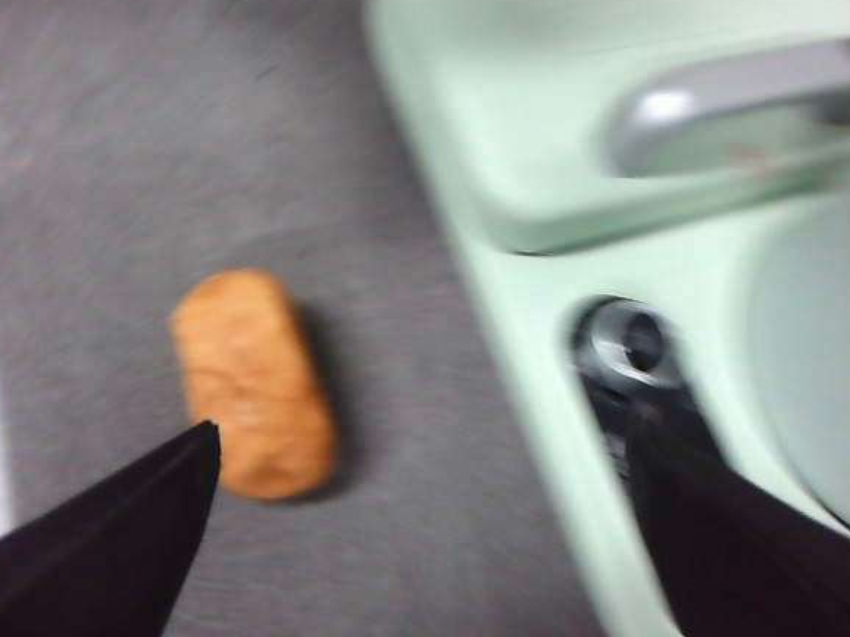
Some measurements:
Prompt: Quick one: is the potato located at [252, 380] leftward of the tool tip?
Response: Yes

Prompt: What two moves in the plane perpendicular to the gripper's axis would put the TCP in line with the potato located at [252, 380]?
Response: Left: 6.8 centimeters, down: 5.9 centimeters

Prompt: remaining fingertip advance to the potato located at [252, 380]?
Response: Approximately 12.6 centimeters

